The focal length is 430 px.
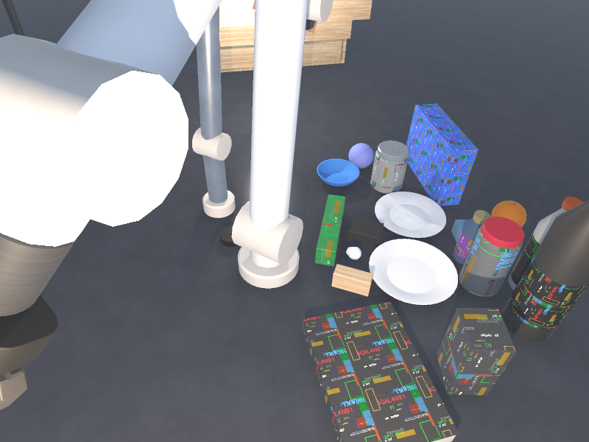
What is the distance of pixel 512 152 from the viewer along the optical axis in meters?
1.244

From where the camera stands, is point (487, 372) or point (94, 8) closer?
point (94, 8)

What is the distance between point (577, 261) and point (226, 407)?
0.575m

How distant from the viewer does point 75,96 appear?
0.221 metres

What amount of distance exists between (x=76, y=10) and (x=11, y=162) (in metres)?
2.287

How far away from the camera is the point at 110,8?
0.907 feet

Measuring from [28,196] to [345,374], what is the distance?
55.6cm

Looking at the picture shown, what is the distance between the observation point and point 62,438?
2.082 ft

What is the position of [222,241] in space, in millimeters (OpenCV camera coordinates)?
(-155, 45, 934)

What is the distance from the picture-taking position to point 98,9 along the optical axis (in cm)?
27.7

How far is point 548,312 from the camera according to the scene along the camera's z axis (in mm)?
721

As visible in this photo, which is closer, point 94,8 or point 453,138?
point 94,8

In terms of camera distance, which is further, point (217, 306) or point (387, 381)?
point (217, 306)

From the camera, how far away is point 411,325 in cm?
79.6

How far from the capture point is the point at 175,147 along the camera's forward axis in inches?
11.37

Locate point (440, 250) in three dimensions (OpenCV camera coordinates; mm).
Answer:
(309, 63, 916)

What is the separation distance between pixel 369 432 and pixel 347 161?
0.694 m
